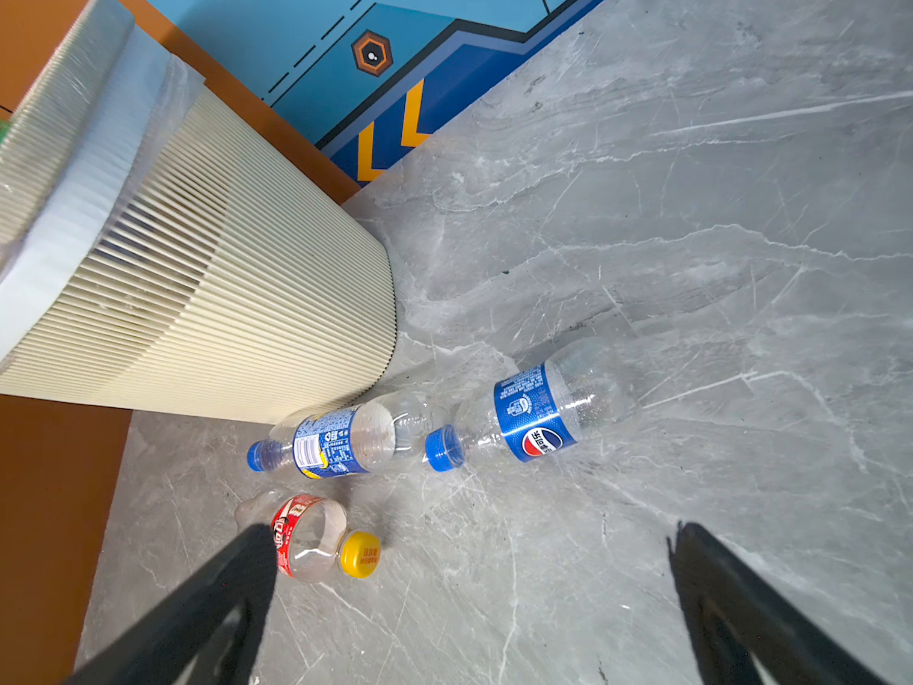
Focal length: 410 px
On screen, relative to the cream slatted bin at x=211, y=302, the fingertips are lower.
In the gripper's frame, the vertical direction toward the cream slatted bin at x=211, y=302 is down.
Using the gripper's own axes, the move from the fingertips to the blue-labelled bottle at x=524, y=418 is 3.7 centimeters right, 9.1 centimeters down and 14.8 centimeters forward.
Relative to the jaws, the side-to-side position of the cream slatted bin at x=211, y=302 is 17.6 centimeters left.
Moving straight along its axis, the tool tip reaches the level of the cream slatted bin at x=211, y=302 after 19.3 centimeters.
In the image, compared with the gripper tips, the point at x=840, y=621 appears lower.
